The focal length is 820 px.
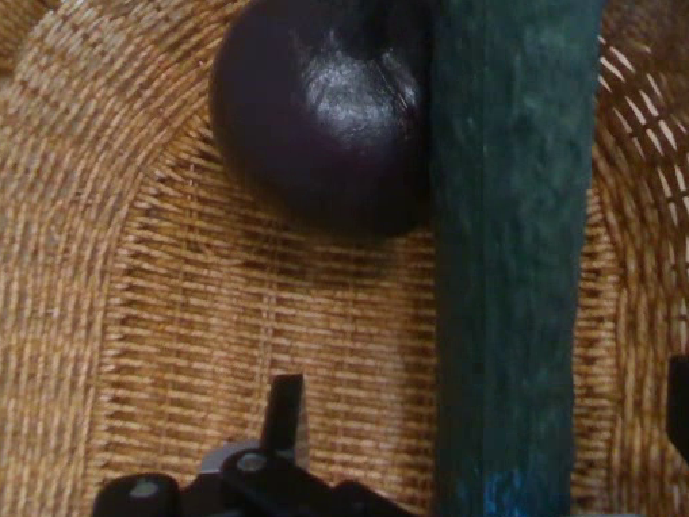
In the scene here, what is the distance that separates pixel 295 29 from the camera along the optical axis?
0.21 meters

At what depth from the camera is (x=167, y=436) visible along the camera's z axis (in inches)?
10.50

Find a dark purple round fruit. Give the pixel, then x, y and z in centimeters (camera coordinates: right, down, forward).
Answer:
(325, 92), at (-0.5, -4.2, 20.6)

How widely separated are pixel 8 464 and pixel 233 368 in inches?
2.90

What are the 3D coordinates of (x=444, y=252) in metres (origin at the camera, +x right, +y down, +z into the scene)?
(0.025, -0.001, 0.201)

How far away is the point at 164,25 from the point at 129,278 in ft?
0.28

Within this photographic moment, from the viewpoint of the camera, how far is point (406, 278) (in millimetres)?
262

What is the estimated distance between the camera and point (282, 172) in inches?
8.44

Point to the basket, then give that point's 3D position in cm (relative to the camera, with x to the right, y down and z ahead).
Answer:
(61, 334), at (-9.2, 2.5, 26.7)

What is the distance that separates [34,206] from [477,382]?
0.15 metres

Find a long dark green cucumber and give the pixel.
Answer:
(506, 200)

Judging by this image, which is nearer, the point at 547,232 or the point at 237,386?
the point at 547,232

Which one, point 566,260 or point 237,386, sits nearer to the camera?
point 566,260

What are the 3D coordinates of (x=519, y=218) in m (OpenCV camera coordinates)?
(0.040, -0.009, 0.186)

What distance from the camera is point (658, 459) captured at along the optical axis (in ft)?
0.77

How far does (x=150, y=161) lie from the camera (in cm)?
28.0

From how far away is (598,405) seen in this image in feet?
0.81

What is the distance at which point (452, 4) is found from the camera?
0.19 metres

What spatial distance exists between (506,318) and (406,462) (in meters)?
0.08

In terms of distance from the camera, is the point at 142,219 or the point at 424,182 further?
the point at 142,219
